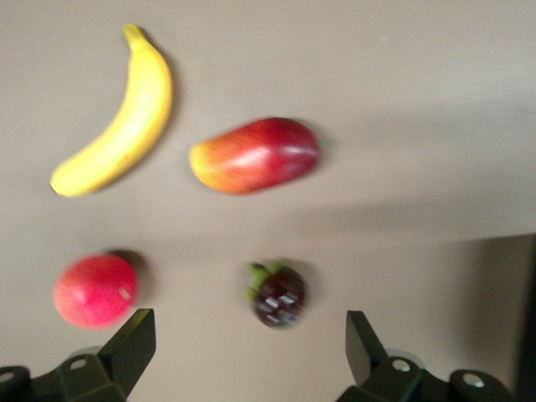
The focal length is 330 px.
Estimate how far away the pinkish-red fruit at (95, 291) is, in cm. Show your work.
Real size ≈ 7.4 cm
Edge pixels: (91, 257), (100, 327)
Size in pixels = sqrt((100 - 91)^2 + (327 - 257)^2) = 71 px
Depth = focal length * real size / size in pixels = 330 * 7.4 / 71 = 34.4 cm
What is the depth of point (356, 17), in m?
0.297
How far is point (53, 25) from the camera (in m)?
0.333
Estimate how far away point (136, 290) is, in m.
0.360
